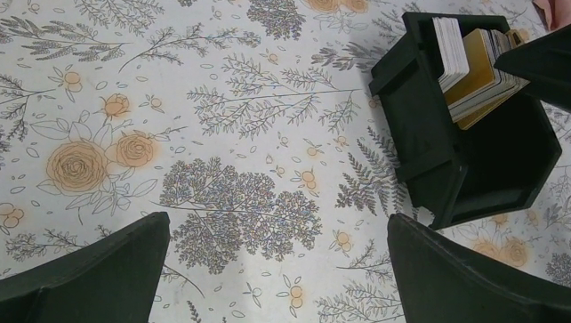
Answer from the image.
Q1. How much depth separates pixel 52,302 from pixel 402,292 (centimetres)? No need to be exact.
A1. 6

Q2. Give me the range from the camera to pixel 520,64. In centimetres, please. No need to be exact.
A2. 29

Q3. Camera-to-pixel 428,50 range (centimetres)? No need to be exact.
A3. 32

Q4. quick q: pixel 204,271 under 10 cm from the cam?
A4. No.

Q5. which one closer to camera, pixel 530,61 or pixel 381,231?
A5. pixel 530,61

